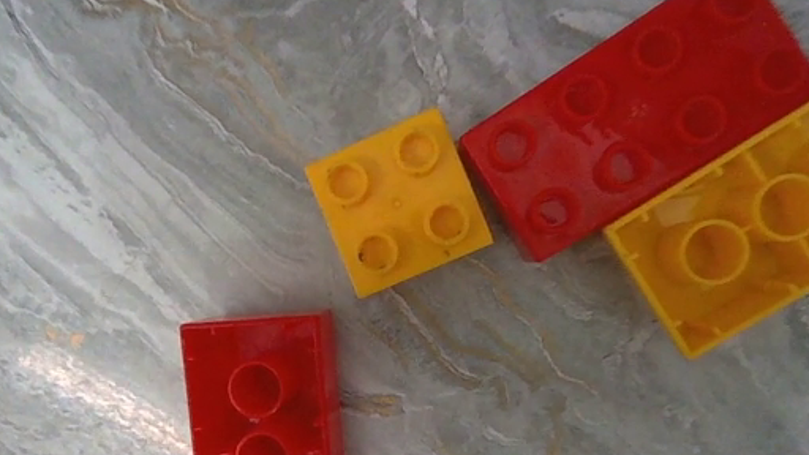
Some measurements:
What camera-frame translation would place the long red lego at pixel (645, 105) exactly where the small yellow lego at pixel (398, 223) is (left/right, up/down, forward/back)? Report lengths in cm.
left by 4.9 centimeters; down by 2.3 centimeters; forward by 0.9 centimeters
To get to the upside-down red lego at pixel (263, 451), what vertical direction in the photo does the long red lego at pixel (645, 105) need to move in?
down
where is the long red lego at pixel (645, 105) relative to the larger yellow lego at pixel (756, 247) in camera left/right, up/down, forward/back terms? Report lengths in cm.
left by 2.4 centimeters; up by 2.8 centimeters; back by 0.2 centimeters
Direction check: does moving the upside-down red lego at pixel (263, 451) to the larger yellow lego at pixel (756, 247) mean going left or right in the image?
right
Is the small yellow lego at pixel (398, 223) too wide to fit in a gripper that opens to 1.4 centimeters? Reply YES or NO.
YES
